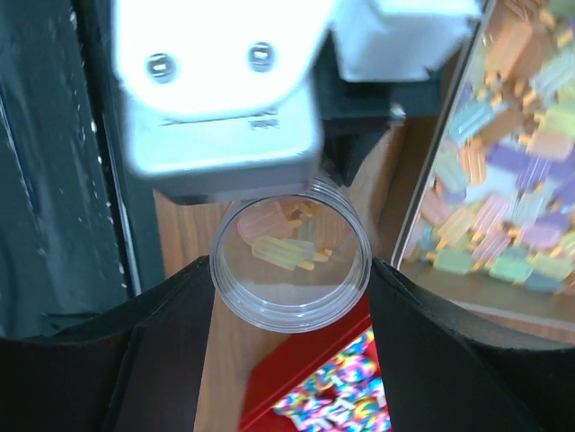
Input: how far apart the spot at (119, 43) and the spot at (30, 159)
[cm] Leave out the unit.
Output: 24.2
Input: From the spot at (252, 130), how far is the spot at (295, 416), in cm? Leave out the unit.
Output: 32.7
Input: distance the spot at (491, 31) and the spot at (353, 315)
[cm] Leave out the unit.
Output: 19.4
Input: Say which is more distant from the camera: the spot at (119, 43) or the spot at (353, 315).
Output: spot at (353, 315)
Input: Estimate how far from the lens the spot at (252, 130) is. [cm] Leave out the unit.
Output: 6.9
